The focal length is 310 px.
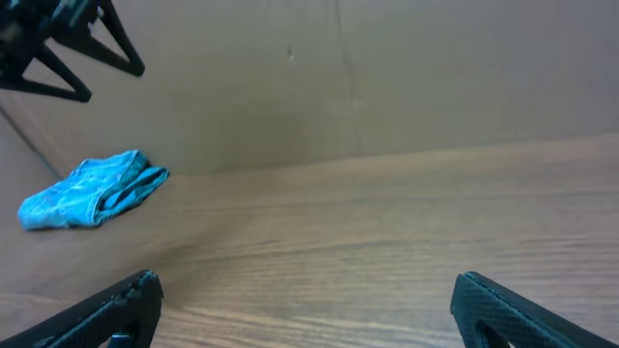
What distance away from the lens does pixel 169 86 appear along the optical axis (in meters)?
0.660

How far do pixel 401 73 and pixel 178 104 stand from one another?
1.524 feet

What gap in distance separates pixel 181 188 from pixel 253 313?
17.69 inches

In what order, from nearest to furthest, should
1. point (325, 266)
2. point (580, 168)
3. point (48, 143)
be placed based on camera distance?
point (325, 266), point (580, 168), point (48, 143)

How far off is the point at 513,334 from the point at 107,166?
865mm

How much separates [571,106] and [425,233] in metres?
0.339

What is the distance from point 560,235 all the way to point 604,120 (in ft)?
0.943

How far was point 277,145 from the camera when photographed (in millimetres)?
666

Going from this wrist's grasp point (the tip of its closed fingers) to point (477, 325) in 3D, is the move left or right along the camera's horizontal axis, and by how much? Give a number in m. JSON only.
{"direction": "right", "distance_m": 0.046}

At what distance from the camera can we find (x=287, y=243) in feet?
1.424

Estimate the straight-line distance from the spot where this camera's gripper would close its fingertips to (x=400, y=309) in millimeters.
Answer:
244

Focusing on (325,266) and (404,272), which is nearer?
(404,272)

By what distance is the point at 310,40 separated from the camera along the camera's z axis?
21.38 inches

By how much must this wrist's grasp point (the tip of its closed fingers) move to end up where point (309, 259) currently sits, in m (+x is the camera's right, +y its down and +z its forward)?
(0.003, 0.074, 0.298)

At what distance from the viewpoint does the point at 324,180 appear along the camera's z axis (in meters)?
0.578

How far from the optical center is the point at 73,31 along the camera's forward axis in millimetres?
244

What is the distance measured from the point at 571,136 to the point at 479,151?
0.140m

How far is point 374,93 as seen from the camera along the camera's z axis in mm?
561

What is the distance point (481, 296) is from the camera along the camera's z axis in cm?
8.1

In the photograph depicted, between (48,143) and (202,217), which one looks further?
(48,143)

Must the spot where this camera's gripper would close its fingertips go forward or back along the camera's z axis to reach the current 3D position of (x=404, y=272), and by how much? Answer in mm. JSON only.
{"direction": "forward", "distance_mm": 244}

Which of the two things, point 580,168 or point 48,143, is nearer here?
point 580,168

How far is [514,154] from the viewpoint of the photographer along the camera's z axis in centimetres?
50.2

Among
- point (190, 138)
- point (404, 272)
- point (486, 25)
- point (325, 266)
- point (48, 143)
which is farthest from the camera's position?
point (48, 143)

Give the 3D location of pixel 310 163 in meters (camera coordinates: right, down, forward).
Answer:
(0.009, -0.018, 0.656)

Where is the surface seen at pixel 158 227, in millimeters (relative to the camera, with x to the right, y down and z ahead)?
(-266, 99, 560)

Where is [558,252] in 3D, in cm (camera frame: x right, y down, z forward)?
(25.5, 8.1, 31.4)
